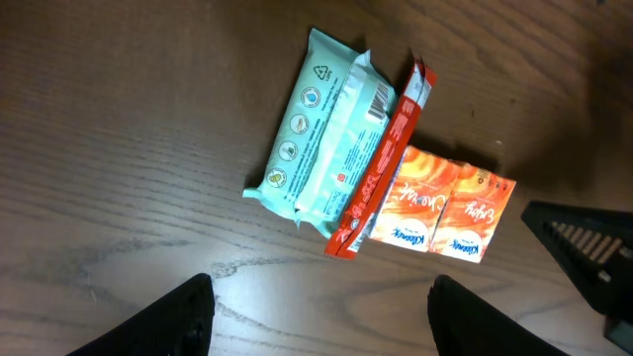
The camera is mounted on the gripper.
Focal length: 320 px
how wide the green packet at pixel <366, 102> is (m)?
I'd estimate 0.037 meters.
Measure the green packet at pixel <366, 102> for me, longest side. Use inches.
Approximately 4.6 inches.
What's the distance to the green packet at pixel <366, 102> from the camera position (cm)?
It's about 21.4 centimeters away.
